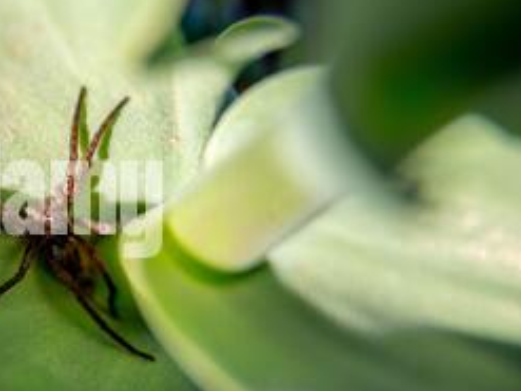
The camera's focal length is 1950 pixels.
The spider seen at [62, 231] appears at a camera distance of 20.7 cm.
